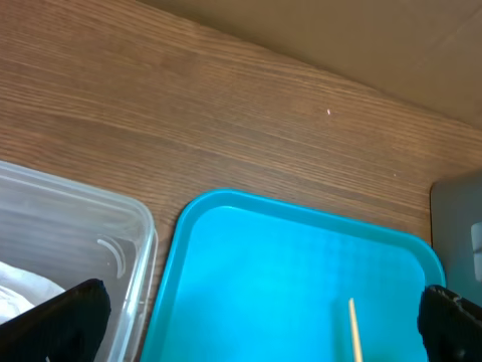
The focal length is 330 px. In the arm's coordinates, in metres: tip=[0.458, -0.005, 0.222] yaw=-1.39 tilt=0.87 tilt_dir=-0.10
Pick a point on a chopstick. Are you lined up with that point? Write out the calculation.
Chopstick: pixel (351, 307)
Going straight down, the gripper lands at: (186, 303)
Offset right in the picture ≈ 0.168 m
Offset up in the picture ≈ -0.003 m
Picture right, in the arm's axes = (cos(yaw), sin(yaw)) = (cos(-1.39), sin(-1.39)) = (0.180, -0.984)
Picture up, in the arm's axes = (-sin(yaw), cos(yaw)) = (0.984, 0.180)
Move = offset right × picture right + offset up × picture up = 0.168 × (0.180, -0.984) + (-0.003) × (0.984, 0.180) = (0.027, -0.166) m
Target = tip + move = (0.458, -0.005) + (0.027, -0.166) = (0.485, -0.171) m
Distance to move = √(0.027² + (-0.166)²) = 0.168 m
Lined up (within 0.02 m)? 0.168 ≥ 0.02, so no
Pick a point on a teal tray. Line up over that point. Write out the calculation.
Teal tray: pixel (274, 259)
Going straight down, the gripper lands at: (186, 303)
Offset right in the picture ≈ 0.084 m
Offset up in the picture ≈ 0.043 m
Picture right, in the arm's axes = (cos(yaw), sin(yaw)) = (cos(-1.39), sin(-1.39)) = (0.180, -0.984)
Picture up, in the arm's axes = (-sin(yaw), cos(yaw)) = (0.984, 0.180)
Move = offset right × picture right + offset up × picture up = 0.084 × (0.180, -0.984) + 0.043 × (0.984, 0.180) = (0.057, -0.075) m
Target = tip + move = (0.458, -0.005) + (0.057, -0.075) = (0.515, -0.080) m
Distance to move = √(0.057² + (-0.075)²) = 0.094 m
Lined up before the move (within 0.02 m)? 0.094 ≥ 0.02, so no
